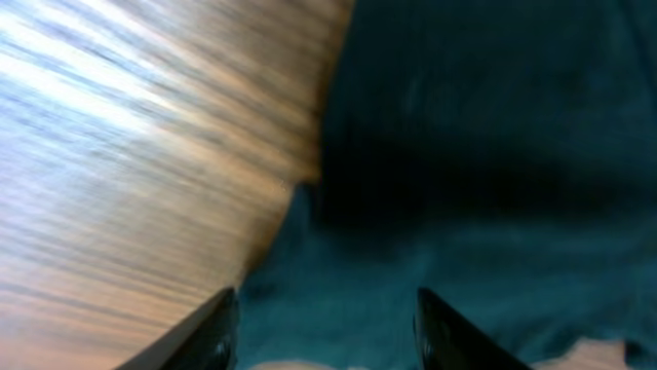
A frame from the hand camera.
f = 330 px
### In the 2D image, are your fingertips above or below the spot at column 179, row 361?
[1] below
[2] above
[2] above

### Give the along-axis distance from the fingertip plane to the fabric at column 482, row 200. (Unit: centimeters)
1.0 cm.

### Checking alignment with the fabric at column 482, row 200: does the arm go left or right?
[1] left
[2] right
[2] right

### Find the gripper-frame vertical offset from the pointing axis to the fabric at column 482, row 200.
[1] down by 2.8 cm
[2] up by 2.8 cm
[2] up by 2.8 cm

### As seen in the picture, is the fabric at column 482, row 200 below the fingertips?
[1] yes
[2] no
[2] no

